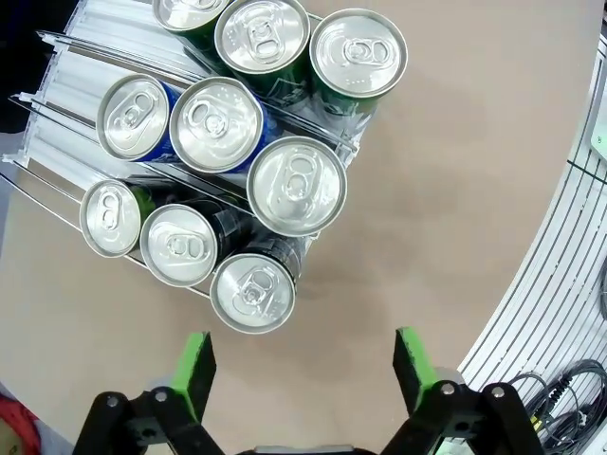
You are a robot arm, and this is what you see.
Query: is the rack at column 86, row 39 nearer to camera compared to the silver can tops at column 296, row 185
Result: no
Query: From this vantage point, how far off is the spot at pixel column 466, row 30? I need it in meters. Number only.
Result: 0.282
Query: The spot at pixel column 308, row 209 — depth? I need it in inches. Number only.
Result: 6.9
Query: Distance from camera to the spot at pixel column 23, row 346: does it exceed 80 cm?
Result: no
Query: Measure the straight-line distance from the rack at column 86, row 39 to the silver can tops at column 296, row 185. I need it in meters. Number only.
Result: 0.334
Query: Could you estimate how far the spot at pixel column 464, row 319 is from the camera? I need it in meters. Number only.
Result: 0.331
